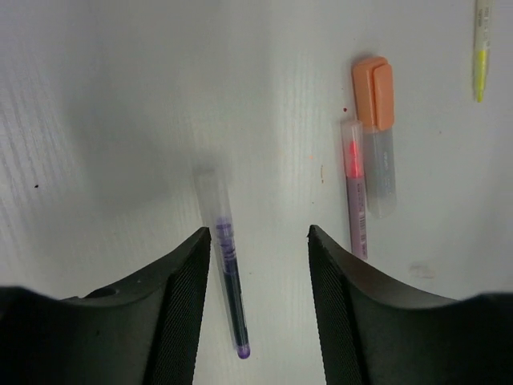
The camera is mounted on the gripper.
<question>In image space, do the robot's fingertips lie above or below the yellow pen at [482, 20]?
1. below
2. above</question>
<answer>1</answer>
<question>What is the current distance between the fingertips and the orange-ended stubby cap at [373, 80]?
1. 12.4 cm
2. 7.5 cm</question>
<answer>1</answer>
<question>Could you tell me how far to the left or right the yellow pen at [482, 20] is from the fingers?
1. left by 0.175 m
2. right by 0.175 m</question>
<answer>2</answer>
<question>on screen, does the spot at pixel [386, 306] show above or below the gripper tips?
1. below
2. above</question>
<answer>1</answer>
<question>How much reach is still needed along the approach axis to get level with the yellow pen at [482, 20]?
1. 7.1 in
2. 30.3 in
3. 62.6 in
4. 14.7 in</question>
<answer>1</answer>
